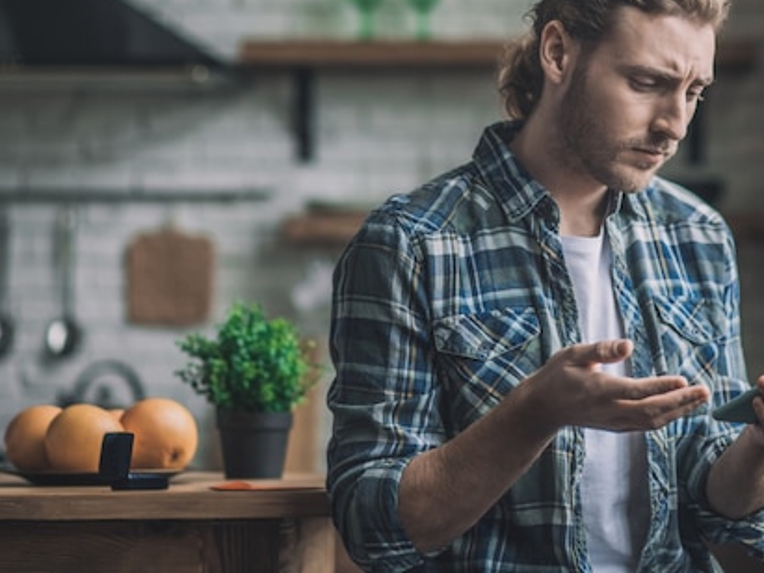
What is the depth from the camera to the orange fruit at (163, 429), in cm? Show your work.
Edge pixels: (120, 423), (196, 423)
True size across the view ~ 10.1 cm
Size in pixels = 196 - 120 = 76 px
Focal length ~ 1590 px
Distance = focal length * true size / size in pixels = 1590 * 10.1 / 76 = 211.3 cm
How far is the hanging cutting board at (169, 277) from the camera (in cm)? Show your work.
Edge pixels: (169, 226), (169, 327)
True size across the view ~ 28.7 cm
Size in pixels = 327 - 226 = 101 px
Distance = focal length * true size / size in pixels = 1590 * 28.7 / 101 = 451.8 cm
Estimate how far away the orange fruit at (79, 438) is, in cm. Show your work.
Edge pixels: (48, 429), (123, 429)
True size across the view ~ 9.6 cm
Size in pixels = 123 - 48 = 75 px
Distance = focal length * true size / size in pixels = 1590 * 9.6 / 75 = 203.5 cm
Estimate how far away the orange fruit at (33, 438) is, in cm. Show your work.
Edge pixels: (36, 405), (36, 472)
True size across the view ~ 8.6 cm
Size in pixels = 472 - 405 = 67 px
Distance = focal length * true size / size in pixels = 1590 * 8.6 / 67 = 204.1 cm
